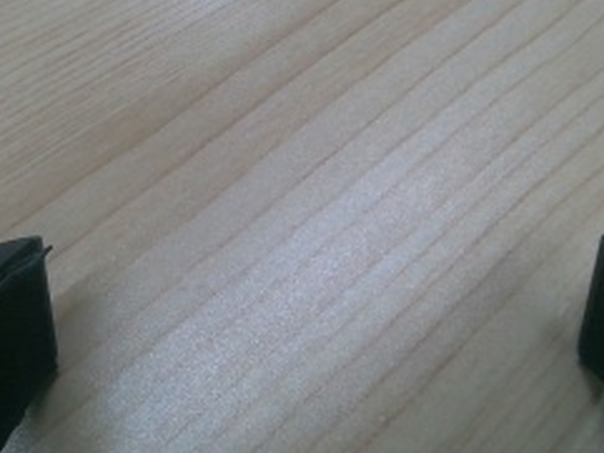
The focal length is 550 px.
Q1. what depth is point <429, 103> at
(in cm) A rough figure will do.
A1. approximately 12 centimeters

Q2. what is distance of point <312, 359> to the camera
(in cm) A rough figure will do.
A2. approximately 10 centimeters

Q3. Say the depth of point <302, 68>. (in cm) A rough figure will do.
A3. approximately 13 centimeters

